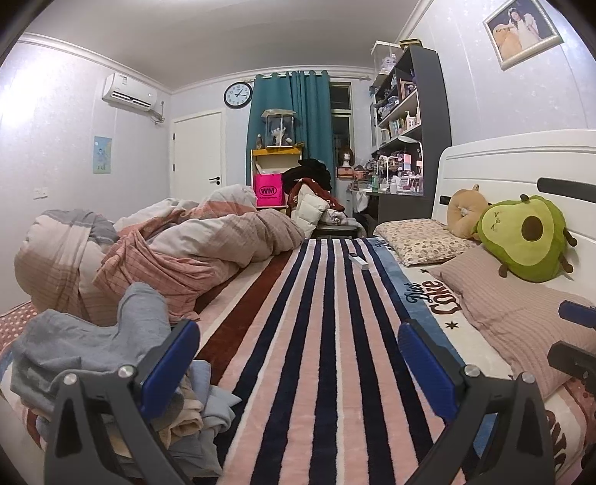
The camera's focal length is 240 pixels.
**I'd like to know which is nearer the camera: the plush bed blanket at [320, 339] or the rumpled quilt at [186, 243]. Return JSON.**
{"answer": "plush bed blanket"}

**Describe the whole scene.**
This is a bedroom seen from over a large bed with a striped cover, a rumpled quilt and a pile of clothes on the left, and pillows and plush toys on the right. Behind it are a white door, a window and a tall dark shelf full of small items. Two gripper arms with blue pads reach in from the bottom of the view.

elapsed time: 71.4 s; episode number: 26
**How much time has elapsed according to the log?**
The elapsed time is 71.4 s.

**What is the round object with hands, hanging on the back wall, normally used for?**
telling the time

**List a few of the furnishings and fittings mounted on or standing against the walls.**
air conditioner, clock, framed photo, tall shelf

